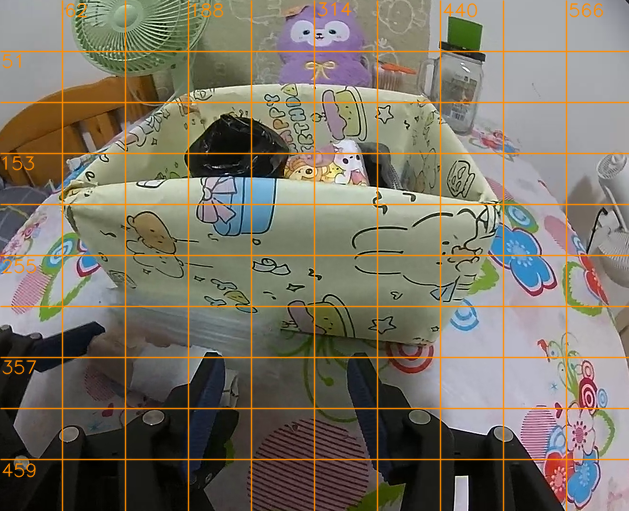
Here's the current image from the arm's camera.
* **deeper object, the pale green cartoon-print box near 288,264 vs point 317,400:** Point 317,400
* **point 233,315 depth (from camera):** 153 mm
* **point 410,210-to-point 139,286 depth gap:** 52 mm
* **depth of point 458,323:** 169 mm
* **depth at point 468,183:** 110 mm
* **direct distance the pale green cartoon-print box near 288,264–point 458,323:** 122 mm
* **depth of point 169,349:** 139 mm
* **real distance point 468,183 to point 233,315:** 133 mm
